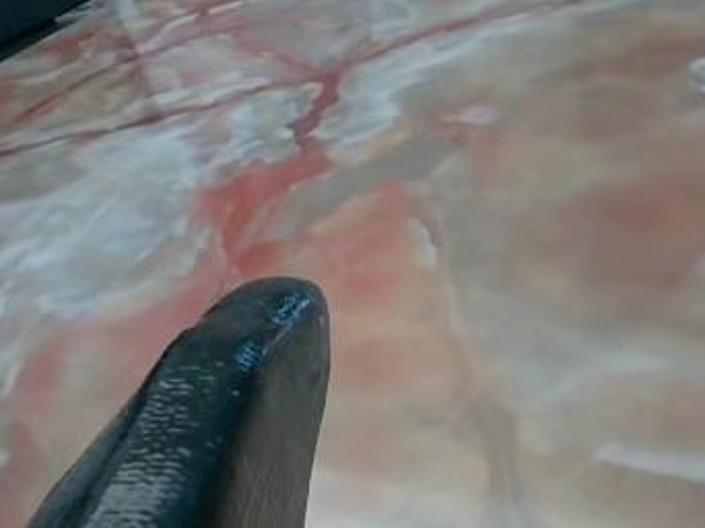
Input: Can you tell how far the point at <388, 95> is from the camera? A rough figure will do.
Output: Approximately 40cm.
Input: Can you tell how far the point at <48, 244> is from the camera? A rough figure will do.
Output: Approximately 35cm.
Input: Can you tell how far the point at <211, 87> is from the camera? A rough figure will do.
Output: Approximately 48cm.
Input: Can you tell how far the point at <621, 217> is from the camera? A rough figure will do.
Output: Approximately 25cm.
